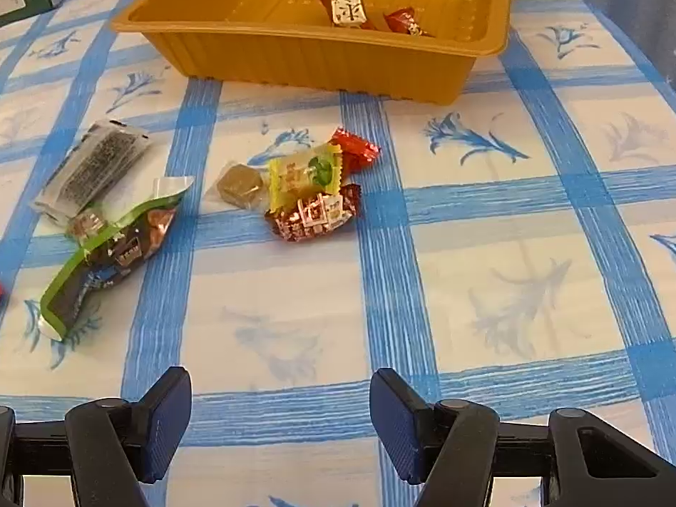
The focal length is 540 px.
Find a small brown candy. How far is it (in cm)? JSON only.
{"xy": [241, 187], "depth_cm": 30.0}
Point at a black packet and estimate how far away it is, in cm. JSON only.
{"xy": [93, 172], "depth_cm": 32.2}
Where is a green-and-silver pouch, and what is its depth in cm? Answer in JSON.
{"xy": [111, 258], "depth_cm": 26.9}
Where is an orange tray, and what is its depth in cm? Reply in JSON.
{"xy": [304, 65], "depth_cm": 34.0}
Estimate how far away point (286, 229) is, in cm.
27.1
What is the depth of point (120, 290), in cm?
28.2
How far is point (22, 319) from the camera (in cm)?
28.2
